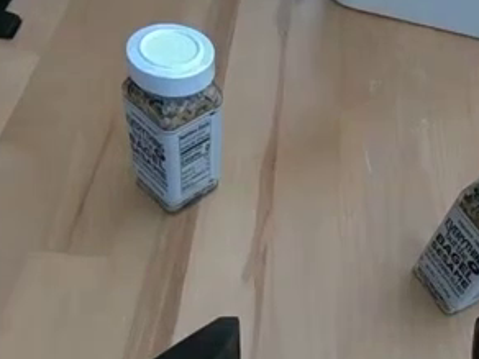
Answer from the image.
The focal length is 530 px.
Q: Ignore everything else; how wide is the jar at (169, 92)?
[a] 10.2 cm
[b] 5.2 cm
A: b
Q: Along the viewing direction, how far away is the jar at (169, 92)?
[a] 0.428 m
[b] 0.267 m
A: b
